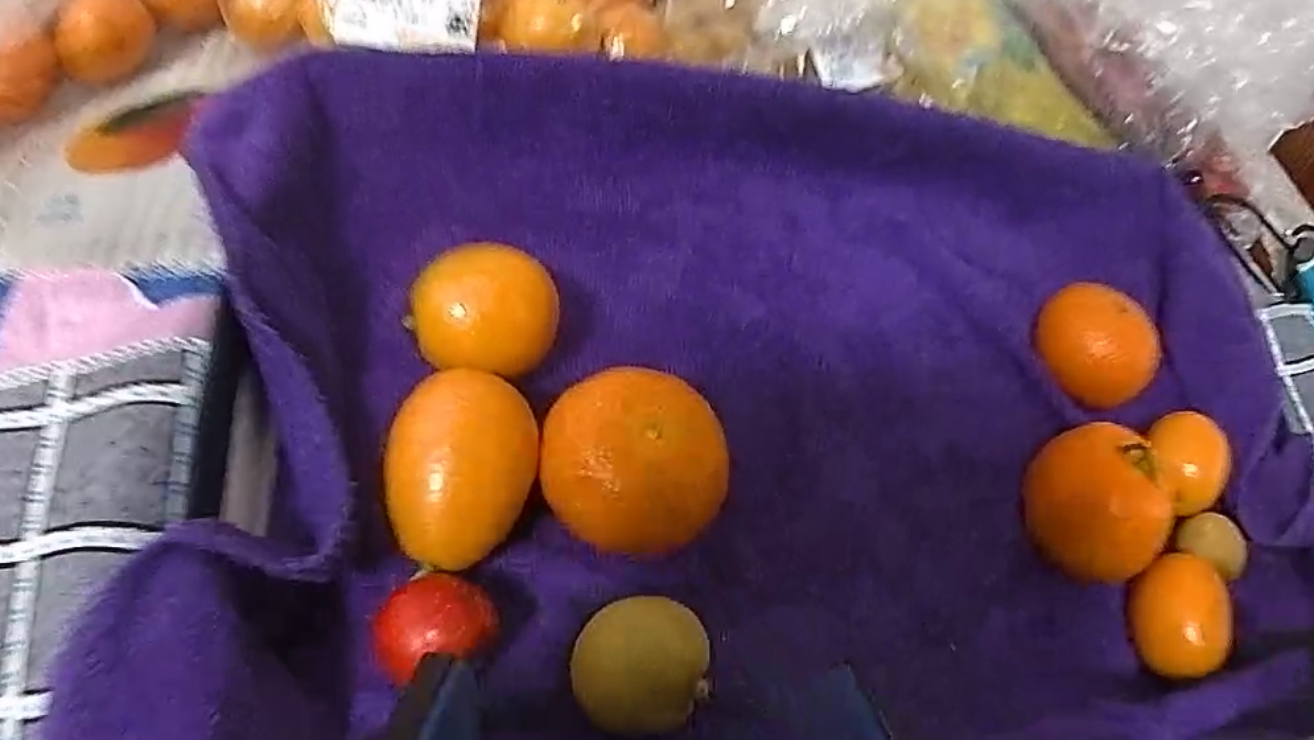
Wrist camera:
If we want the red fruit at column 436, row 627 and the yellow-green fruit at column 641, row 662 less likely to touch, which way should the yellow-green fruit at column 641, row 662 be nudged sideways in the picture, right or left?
right

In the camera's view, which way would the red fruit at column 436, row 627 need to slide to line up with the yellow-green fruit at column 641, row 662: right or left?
right

